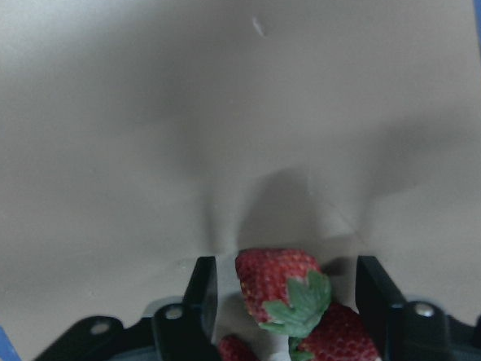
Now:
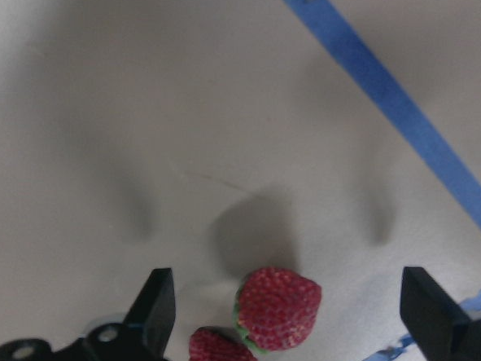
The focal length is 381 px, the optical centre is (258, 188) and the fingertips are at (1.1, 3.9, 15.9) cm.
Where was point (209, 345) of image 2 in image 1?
[237, 353]
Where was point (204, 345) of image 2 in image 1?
[233, 351]
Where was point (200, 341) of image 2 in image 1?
[230, 347]
